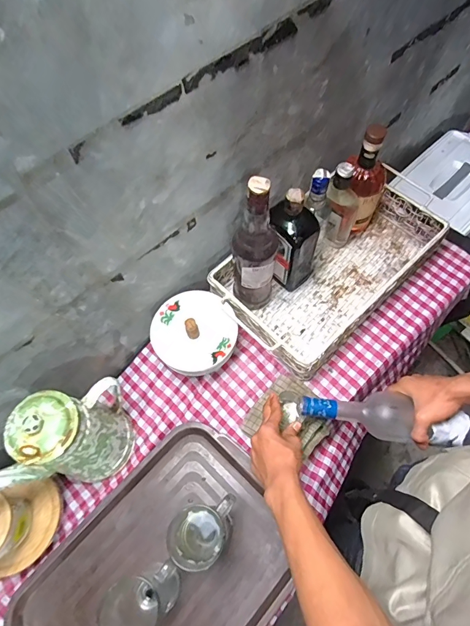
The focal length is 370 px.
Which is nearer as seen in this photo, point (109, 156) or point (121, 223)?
point (109, 156)

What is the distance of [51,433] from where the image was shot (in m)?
0.490

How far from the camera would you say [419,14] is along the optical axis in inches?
25.93

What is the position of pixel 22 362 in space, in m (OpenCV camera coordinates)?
(-0.304, 0.072, 0.542)

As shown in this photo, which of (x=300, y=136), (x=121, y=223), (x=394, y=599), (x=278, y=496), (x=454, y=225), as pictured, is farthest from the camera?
(x=454, y=225)

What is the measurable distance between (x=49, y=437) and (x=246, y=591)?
38.3cm

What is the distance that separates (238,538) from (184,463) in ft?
0.487

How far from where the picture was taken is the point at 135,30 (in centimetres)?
35.3

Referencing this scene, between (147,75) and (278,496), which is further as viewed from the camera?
(278,496)

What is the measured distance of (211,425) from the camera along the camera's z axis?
660mm

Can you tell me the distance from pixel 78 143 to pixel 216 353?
36.5 centimetres

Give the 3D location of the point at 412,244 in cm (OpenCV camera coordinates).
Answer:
(37.9, -14.5, 77.2)

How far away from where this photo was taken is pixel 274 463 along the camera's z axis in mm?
494

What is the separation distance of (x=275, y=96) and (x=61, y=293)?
0.411m

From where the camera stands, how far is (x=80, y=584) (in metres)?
0.578

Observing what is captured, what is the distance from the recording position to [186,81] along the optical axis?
0.425 metres

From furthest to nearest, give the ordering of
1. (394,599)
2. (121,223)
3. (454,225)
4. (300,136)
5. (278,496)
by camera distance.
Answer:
(454,225) → (300,136) → (121,223) → (278,496) → (394,599)

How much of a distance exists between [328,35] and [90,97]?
1.221ft

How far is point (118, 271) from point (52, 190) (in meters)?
0.168

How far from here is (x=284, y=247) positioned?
635mm

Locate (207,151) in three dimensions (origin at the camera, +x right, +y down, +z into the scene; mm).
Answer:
(-38, -224, 520)

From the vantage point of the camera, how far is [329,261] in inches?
30.33

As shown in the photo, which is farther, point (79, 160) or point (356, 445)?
point (356, 445)
